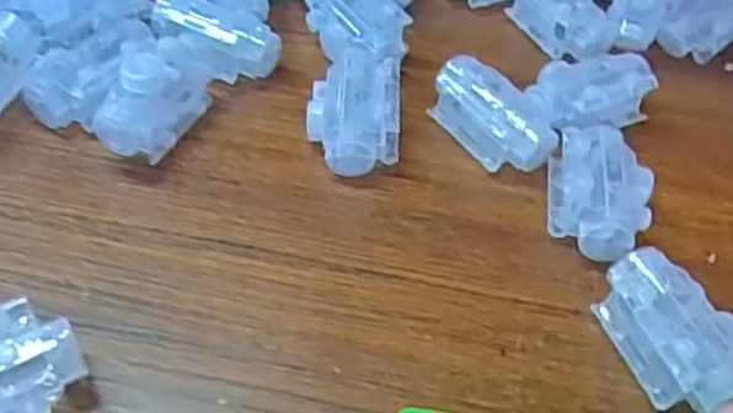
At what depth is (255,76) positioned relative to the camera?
0.409m

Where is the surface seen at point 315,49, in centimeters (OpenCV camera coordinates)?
(-2.9, -8.9, 43.1)

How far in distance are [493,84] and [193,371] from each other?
0.680ft

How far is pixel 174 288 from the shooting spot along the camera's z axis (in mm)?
319

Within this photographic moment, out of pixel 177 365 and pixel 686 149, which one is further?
pixel 686 149

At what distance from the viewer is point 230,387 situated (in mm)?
293

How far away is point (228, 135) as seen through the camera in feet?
1.248

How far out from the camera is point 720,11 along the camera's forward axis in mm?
440

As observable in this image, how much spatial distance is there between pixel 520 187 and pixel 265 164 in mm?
128

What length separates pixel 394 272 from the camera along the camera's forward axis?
1.099ft

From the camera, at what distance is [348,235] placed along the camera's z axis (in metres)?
0.348

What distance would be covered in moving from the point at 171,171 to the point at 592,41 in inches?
9.71

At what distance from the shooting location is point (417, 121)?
397 millimetres

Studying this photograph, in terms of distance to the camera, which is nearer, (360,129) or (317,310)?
(317,310)

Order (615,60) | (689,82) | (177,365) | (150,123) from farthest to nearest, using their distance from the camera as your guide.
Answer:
(689,82), (615,60), (150,123), (177,365)

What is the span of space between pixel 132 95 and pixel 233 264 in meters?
0.090

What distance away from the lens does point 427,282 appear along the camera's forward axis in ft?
1.095

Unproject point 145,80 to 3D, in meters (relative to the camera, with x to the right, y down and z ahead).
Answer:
(-0.100, -0.057, 0.342)

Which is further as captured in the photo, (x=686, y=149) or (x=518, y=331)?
(x=686, y=149)

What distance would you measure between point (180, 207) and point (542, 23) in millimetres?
242

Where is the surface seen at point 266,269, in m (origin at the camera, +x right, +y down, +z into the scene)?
(-0.044, 0.028, 0.331)

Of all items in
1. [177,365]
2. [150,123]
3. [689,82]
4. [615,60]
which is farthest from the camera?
[689,82]

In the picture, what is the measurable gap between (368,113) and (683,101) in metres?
0.194
